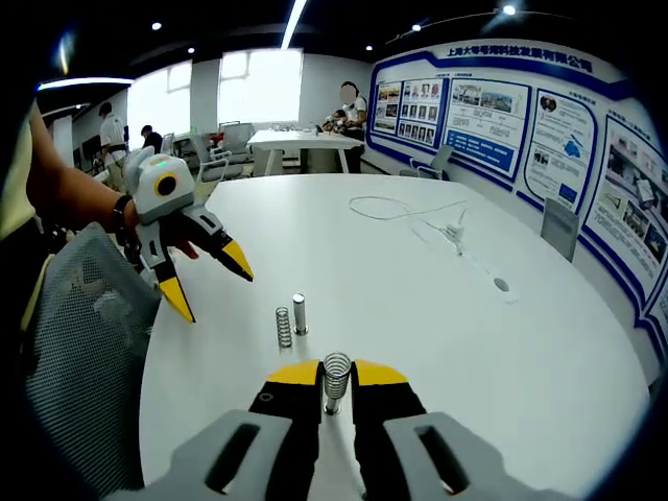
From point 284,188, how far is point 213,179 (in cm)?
191.6

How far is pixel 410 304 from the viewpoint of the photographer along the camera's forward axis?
0.302m

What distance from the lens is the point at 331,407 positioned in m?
0.163

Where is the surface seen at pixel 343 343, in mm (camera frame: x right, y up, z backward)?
(7, -98, -242)

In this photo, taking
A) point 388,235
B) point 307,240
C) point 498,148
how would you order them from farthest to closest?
point 498,148
point 388,235
point 307,240

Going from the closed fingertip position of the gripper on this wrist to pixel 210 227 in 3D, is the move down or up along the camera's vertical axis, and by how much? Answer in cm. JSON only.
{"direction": "up", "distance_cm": 9.9}

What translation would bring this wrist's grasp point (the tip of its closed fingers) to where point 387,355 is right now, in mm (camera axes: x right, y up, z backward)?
(53, -49, -107)

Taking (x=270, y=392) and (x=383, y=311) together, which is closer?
(x=270, y=392)

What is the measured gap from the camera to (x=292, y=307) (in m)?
0.280

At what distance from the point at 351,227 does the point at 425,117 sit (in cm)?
305.0

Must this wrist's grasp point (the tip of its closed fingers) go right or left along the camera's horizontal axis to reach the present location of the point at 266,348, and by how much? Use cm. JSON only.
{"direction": "left", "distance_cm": 8.4}

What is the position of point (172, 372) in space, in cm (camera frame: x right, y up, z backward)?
(-18.7, -12.9, -17.3)

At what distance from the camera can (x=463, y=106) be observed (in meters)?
1.798

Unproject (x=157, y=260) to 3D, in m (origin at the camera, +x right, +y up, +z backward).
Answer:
(-0.182, -0.001, -0.168)

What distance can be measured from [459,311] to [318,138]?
2.283 meters

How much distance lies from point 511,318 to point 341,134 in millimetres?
2868

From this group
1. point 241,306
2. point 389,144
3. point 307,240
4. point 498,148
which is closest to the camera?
point 241,306

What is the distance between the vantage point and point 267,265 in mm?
344

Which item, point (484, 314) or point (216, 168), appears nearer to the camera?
point (484, 314)

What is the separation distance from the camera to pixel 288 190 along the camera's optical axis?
633 mm

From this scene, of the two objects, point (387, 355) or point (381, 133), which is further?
point (381, 133)

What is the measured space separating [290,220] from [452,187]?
83.9 cm

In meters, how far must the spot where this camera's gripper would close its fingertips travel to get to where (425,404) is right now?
0.138

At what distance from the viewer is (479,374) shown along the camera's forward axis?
0.205m

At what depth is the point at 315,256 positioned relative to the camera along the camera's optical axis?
0.377 meters

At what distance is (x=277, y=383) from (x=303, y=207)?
499 mm

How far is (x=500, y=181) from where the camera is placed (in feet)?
5.519
